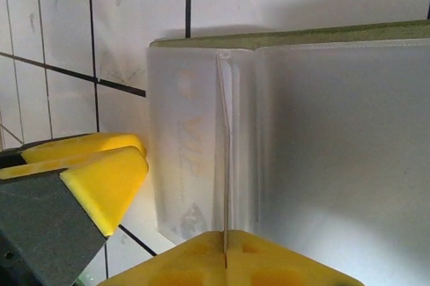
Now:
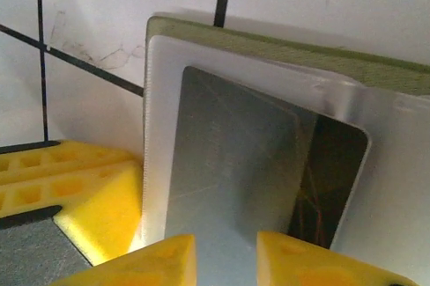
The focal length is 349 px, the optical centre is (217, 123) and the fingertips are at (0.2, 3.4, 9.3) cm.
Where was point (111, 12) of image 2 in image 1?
[132, 45]
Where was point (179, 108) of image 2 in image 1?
[165, 100]
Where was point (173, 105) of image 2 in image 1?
[161, 98]
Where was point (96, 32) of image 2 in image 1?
[124, 61]
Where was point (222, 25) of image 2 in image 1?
[189, 36]
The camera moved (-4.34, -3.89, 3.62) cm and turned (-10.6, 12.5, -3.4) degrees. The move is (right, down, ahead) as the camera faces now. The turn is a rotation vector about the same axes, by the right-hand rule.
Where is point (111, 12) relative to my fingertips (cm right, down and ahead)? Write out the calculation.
Same point in image 1: (132, 45)
Lens distortion: small
Without the rotation = (132, 45) rotated by (10.6, -12.5, 3.4) degrees = (44, -45)
Parallax in x = 44 - 111 = -67 px
Pixels from centre = 44 - 217 = -173 px
Depth = (focal length · move right - pixels from centre · move ahead) / parallax = (349 · (-4.34) - (-173) · 3.62) / (-67) = (-1514.66 - (-626.26)) / (-67) = -888.4 / (-67) = 13.3 cm
Right of the camera = (x - centre x) · depth / focal length = (111 - 217) · 13.3 / 349 = -4.0 cm
Down from the camera = (y - centre y) · depth / focal length = (12 - 123) · 13.3 / 349 = -4.2 cm
From the fingertips = (right, down, depth) - fingertips = (-4.0, -4.2, 13.3) - (0.2, 3.4, 9.3) = (-4.2, -7.6, 4.0) cm
Between the fingers? no
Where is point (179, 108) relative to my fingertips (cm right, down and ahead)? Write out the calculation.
Same point in image 1: (165, 100)
Lens distortion: small
Without the rotation = (165, 100) rotated by (10.6, -12.5, 3.4) degrees = (84, 24)
Parallax in x = 84 - 179 = -95 px
Pixels from centre = 84 - 217 = -133 px
Depth = (focal length · move right - pixels from centre · move ahead) / parallax = (349 · (-4.34) - (-133) · 3.62) / (-95) = (-1514.66 - (-481.46)) / (-95) = -1033.2 / (-95) = 10.9 cm
Right of the camera = (x - centre x) · depth / focal length = (179 - 217) · 10.9 / 349 = -1.2 cm
Down from the camera = (y - centre y) · depth / focal length = (108 - 123) · 10.9 / 349 = -0.5 cm
From the fingertips = (right, down, depth) - fingertips = (-1.2, -0.5, 10.9) - (0.2, 3.4, 9.3) = (-1.4, -3.9, 1.6) cm
Between the fingers? no
